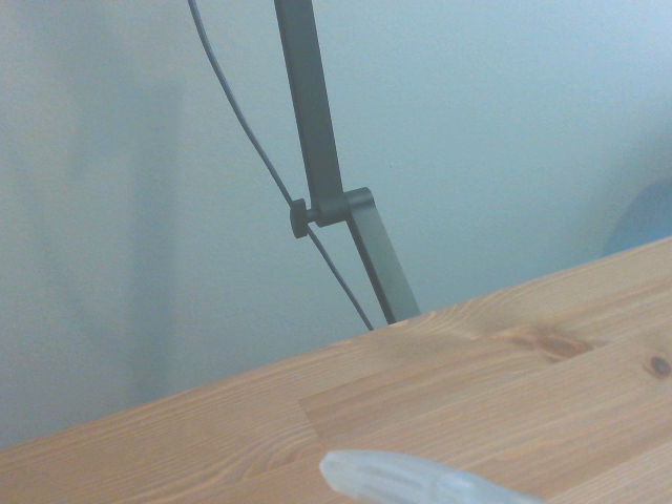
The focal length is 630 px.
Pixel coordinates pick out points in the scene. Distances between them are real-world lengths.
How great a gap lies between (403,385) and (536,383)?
0.085 m

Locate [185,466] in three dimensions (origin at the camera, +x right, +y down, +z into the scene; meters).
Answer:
(-0.084, 0.118, 0.365)

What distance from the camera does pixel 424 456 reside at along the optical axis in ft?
1.196

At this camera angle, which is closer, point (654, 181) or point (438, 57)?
point (438, 57)

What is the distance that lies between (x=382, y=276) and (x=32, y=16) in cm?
38.2

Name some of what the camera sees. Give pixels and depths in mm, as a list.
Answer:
- blurred white pump nozzle (420, 483): 347 mm

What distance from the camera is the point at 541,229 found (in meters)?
0.972

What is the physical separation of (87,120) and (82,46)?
0.069 metres

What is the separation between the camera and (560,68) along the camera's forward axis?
833 mm

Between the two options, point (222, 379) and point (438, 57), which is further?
point (438, 57)

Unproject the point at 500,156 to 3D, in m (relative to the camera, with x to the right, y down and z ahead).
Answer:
(0.227, -0.140, 0.865)

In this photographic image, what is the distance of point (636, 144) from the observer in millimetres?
967

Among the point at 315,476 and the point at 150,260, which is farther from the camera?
the point at 150,260

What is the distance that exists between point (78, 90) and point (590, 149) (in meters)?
0.696

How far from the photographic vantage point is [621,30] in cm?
84.4

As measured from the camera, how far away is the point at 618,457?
360mm

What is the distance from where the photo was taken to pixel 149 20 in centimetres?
59.8

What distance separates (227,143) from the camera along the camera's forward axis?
689 millimetres
